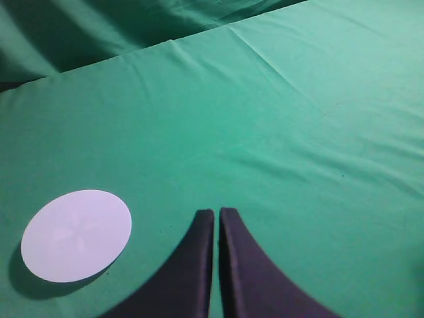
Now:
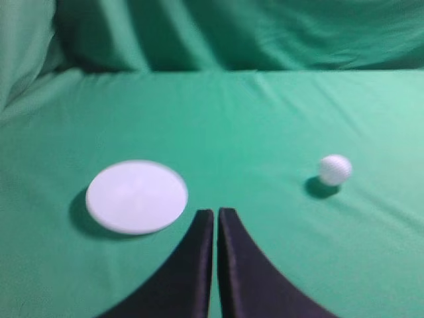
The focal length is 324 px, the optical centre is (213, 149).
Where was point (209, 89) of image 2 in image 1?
[126, 77]
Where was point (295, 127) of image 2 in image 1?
[224, 96]
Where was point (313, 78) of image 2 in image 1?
[232, 30]
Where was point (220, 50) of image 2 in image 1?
[125, 29]
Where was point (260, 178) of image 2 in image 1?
[200, 167]
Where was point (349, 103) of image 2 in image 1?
[272, 50]
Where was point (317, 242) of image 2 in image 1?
[267, 221]
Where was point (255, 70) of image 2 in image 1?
[170, 39]
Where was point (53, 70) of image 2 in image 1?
out of view
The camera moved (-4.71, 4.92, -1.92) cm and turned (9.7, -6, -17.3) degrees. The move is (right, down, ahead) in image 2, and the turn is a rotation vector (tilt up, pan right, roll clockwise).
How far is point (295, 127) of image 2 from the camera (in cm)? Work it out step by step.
In image 1: (224, 96)
Lens distortion: small
Without the rotation = (224, 96) rotated by (-9.7, 6, 17.3) degrees = (265, 161)
Disparity in y = 161 - 127 = 34 px
Pixels from centre = 161 - 149 = 12 px
Depth = (focal length * move down - pixels from centre * move ahead) / disparity = (324 * 4.92 - 12 * (-1.92)) / 34 = (1594.08 - (-23.04)) / 34 = 1617.12 / 34 = 47.6 cm
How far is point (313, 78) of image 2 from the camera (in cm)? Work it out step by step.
In image 1: (232, 30)
Lens distortion: small
Without the rotation = (232, 30) rotated by (-9.7, 6, 17.3) degrees = (290, 103)
Disparity in y = 103 - 78 = 25 px
Pixels from centre = 103 - 149 = -46 px
Depth = (focal length * move down - pixels from centre * move ahead) / disparity = (324 * 4.92 - (-46) * (-1.92)) / 25 = (1594.08 - 88.32) / 25 = 1505.76 / 25 = 60.2 cm
